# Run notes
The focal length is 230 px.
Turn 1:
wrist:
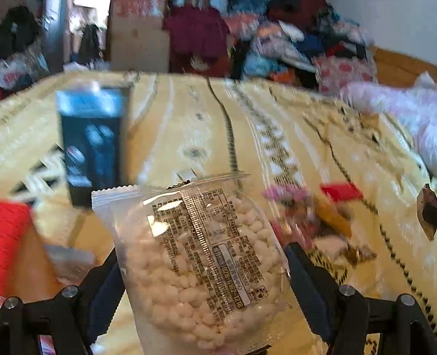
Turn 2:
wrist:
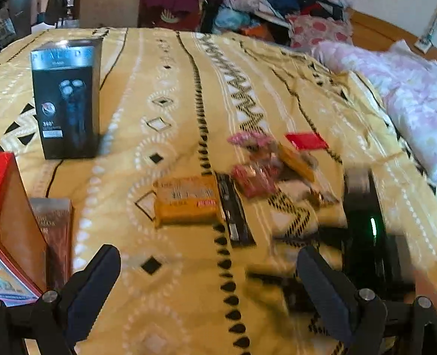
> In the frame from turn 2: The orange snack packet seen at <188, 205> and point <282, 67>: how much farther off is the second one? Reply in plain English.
Depth-wise, point <282, 67> exceeds the orange snack packet seen at <188, 205> by 586 millimeters.
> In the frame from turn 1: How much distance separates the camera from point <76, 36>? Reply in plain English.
From where the picture was taken, point <76, 36> is about 2948 millimeters away.
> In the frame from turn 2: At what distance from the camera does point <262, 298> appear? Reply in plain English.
Point <262, 298> has a depth from the camera of 250 millimeters.
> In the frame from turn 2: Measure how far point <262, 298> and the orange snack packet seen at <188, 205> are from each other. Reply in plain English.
Between point <262, 298> and the orange snack packet seen at <188, 205>, the distance is 156 millimeters.
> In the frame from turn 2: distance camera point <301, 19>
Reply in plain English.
Point <301, 19> has a depth from the camera of 1127 millimeters.
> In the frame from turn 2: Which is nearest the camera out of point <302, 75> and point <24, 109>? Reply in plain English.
Of point <302, 75> and point <24, 109>, the one in front from the camera's view is point <24, 109>.
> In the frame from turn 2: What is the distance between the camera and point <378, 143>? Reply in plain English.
Point <378, 143> lies at roughly 577 millimeters from the camera.
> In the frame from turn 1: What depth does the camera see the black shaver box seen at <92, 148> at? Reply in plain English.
The distance between the lens and the black shaver box seen at <92, 148> is 280 millimeters.
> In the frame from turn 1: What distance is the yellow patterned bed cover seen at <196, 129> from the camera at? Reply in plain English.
Along the camera's viewing axis, the yellow patterned bed cover seen at <196, 129> is 602 millimeters out.
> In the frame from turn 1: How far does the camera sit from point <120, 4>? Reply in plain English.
Seen from the camera, point <120, 4> lies at a depth of 1176 millimeters.
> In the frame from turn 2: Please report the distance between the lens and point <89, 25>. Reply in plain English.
Along the camera's viewing axis, point <89, 25> is 1113 millimeters out.
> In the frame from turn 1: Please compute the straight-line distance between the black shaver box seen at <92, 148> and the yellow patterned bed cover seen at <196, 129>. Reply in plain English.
The distance from the black shaver box seen at <92, 148> to the yellow patterned bed cover seen at <196, 129> is 352 millimeters.
